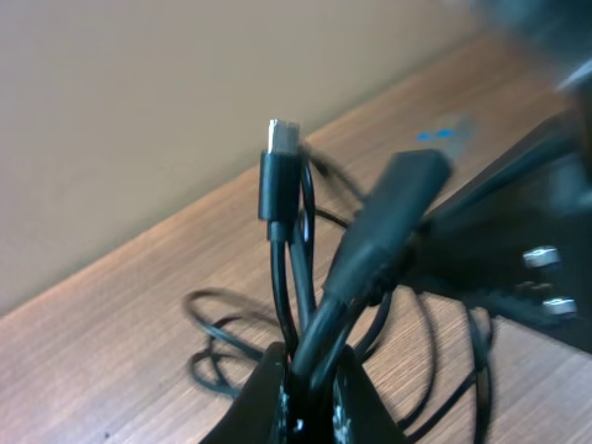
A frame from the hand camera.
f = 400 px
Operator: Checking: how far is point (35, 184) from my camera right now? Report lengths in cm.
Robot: About 48.6 centimetres
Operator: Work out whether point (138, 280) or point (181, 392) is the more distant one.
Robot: Point (138, 280)
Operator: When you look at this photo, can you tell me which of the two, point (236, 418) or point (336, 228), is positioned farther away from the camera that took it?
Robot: Point (336, 228)
